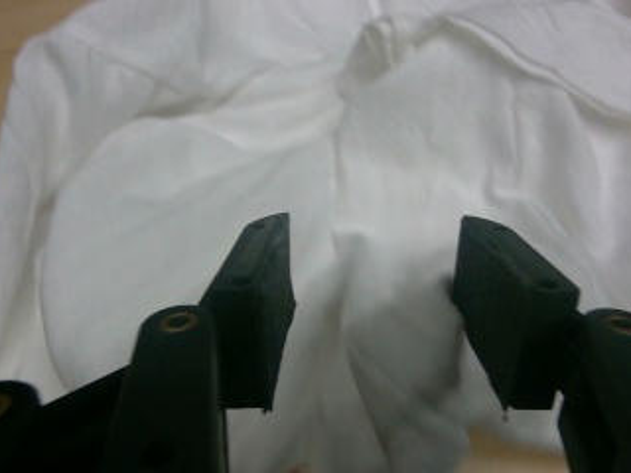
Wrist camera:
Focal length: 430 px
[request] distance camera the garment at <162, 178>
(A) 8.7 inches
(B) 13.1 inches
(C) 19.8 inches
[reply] (A)
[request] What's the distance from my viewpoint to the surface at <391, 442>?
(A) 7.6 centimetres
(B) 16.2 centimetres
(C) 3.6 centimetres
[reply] (B)
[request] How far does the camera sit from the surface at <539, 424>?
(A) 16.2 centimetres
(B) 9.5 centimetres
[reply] (A)
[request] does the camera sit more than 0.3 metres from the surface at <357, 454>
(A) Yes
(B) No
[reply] (B)
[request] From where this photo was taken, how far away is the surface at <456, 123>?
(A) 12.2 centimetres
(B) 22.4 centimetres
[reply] (B)
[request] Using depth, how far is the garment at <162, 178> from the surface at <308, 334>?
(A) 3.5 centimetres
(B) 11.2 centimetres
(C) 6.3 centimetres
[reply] (B)
